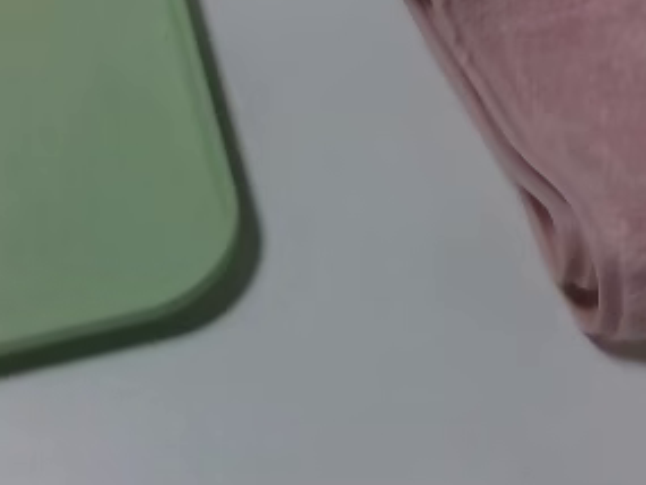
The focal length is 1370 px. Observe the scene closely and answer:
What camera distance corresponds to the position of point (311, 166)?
17.04 inches

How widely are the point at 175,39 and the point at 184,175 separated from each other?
0.055m

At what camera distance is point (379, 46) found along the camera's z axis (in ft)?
1.500

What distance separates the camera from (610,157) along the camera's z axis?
40.6 cm

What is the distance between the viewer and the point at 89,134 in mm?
439

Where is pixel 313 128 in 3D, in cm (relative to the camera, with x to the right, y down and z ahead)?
(-0.3, -3.7, 44.0)

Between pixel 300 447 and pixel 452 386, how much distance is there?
4.7 cm

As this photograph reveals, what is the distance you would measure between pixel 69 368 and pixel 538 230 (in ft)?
0.473

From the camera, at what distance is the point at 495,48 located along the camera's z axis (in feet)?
1.413

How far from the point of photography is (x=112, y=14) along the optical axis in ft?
1.527

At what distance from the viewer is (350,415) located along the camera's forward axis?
1.271 feet

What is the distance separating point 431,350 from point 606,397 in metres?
0.051

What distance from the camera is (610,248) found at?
1.227ft

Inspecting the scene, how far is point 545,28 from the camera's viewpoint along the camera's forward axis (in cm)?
43.6

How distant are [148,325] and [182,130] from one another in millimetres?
70

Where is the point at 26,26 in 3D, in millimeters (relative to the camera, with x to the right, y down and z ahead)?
(-100, -73, 463)

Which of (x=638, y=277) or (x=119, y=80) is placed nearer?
(x=638, y=277)

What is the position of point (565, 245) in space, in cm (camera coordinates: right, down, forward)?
(6.9, 0.1, 39.0)

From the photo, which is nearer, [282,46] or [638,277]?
[638,277]

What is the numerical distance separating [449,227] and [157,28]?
12.4 centimetres
